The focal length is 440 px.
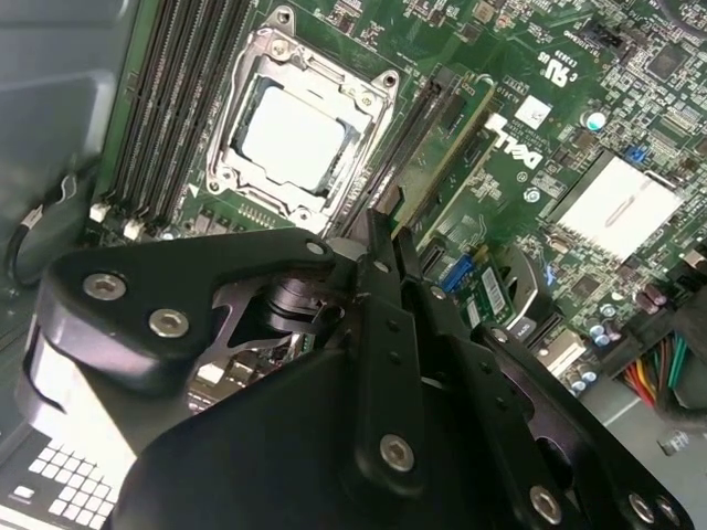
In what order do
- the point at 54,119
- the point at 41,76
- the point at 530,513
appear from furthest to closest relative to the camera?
the point at 54,119, the point at 41,76, the point at 530,513

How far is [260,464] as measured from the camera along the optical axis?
2.36 inches

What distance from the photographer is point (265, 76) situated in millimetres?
206

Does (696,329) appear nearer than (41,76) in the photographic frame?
No

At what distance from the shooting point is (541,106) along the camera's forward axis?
20.5 cm

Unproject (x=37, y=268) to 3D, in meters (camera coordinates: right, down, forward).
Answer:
(-0.170, 0.003, 0.234)

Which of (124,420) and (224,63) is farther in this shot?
(224,63)

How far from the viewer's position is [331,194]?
233 mm

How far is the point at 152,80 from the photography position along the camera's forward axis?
21.5cm

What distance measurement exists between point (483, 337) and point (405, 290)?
0.088ft

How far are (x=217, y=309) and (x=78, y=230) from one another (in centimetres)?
21.4

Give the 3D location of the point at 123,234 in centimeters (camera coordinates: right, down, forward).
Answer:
(-13.8, -1.7, 26.3)

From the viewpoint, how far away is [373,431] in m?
0.064

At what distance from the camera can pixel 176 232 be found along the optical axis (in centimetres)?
25.6

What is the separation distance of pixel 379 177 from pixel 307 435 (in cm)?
17.7

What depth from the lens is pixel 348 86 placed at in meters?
0.206

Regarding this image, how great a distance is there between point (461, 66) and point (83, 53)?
6.58 inches

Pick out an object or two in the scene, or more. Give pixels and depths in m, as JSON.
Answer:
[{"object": "socket", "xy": [294, 138], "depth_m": 0.217}]
